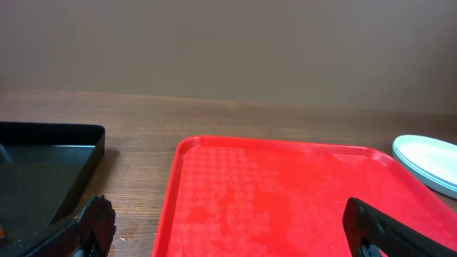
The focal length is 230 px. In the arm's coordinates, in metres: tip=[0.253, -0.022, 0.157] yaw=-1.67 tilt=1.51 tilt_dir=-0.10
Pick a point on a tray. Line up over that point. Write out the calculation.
Tray: pixel (259, 192)
Where the gripper would land: below the picture
Error right in the picture: about 0.065 m
Error up in the picture: about 0.181 m
Picture right, in the arm's axes = (cos(yaw), sin(yaw)) = (cos(-1.67), sin(-1.67)) = (-0.099, -0.995)
Picture up, in the arm's axes = (-sin(yaw), cos(yaw)) = (0.995, -0.099)
Move = error right * picture right + error up * picture up = 0.065 * (-0.099, -0.995) + 0.181 * (0.995, -0.099) = (0.174, -0.083) m
Goal = tip + move = (0.253, -0.022) + (0.174, -0.083) = (0.427, -0.105) m
Length of the move = sqrt(0.174^2 + (-0.083)^2) = 0.193 m
Lined up before moving (within 0.02 m)? 0.193 >= 0.02, so no
